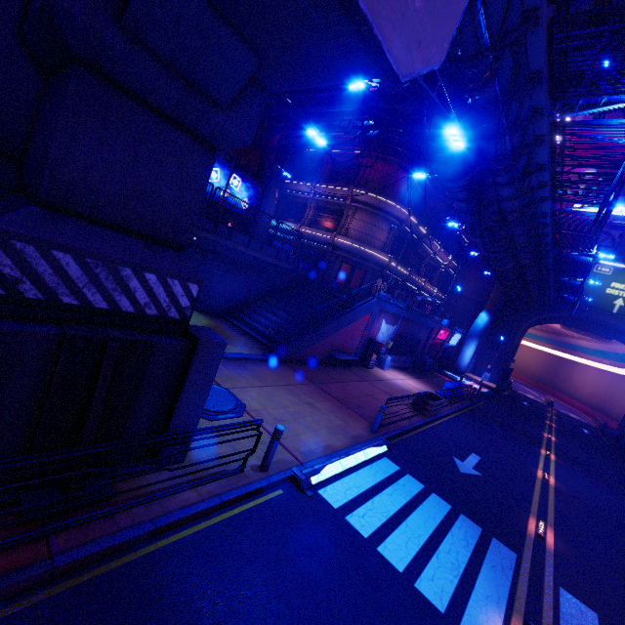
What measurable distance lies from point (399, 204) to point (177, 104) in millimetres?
26792

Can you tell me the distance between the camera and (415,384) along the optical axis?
22.3 meters

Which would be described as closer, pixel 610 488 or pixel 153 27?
pixel 153 27

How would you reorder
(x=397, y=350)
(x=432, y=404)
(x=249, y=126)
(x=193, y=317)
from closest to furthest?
(x=249, y=126), (x=432, y=404), (x=193, y=317), (x=397, y=350)

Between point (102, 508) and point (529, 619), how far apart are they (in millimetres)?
8153

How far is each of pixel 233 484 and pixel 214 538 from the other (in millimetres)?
1116

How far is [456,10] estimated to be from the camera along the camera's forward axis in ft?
13.9

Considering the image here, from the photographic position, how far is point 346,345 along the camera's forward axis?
1956cm

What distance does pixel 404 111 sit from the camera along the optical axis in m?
9.90

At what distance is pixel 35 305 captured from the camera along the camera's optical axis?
429cm

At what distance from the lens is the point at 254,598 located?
15.0 ft

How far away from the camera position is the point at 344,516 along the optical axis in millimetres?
6934

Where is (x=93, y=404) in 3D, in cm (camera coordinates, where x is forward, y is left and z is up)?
(451, 317, -133)

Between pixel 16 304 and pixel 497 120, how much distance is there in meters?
13.3

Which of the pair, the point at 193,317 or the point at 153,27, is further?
the point at 193,317

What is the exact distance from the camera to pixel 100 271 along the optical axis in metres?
4.70

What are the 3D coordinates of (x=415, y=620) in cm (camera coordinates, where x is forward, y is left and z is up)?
(518, -171, -511)

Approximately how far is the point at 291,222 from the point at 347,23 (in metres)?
31.9

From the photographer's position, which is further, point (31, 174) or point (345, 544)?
point (345, 544)

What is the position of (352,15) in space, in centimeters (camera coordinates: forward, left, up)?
(327, -41, 311)

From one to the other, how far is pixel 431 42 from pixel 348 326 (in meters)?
15.5

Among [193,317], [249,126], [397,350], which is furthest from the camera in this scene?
[397,350]

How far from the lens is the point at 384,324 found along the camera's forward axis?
22938mm
